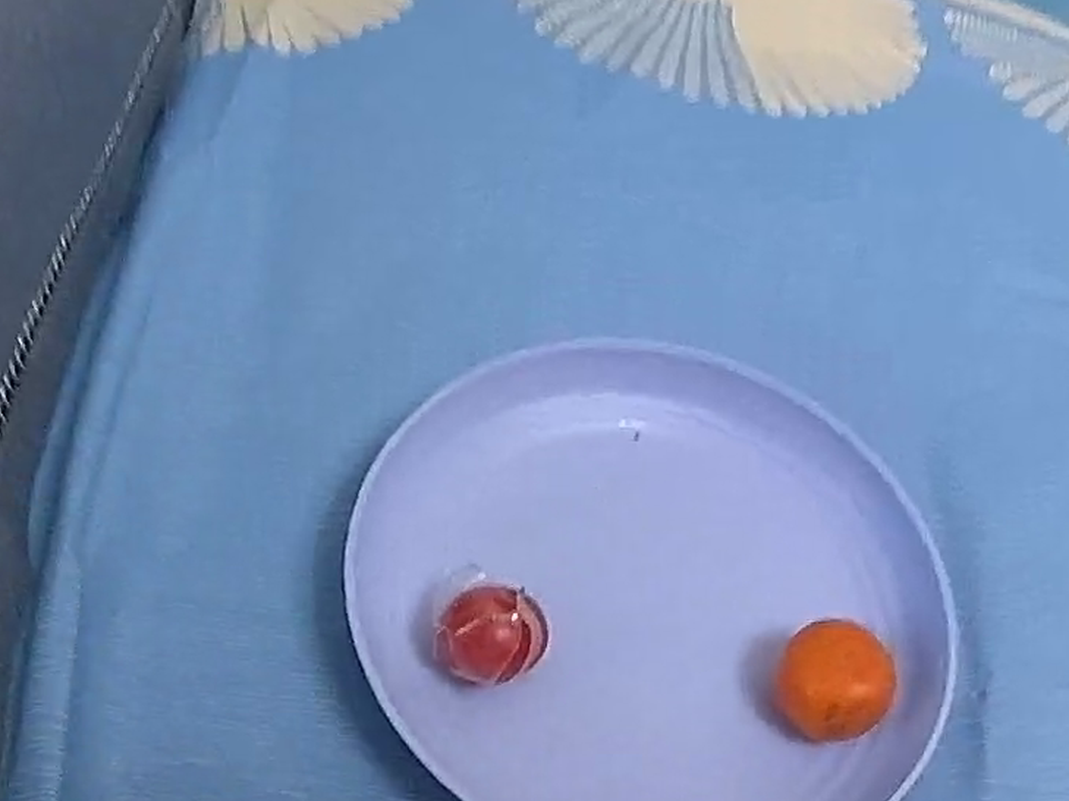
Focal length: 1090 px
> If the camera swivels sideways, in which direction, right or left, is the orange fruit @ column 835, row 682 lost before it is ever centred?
Left
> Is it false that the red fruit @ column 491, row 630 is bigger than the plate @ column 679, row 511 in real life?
Yes
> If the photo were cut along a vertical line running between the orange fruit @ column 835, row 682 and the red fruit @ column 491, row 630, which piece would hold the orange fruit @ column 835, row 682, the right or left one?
Right
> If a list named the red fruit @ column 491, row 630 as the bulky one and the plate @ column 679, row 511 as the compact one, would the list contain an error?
Yes
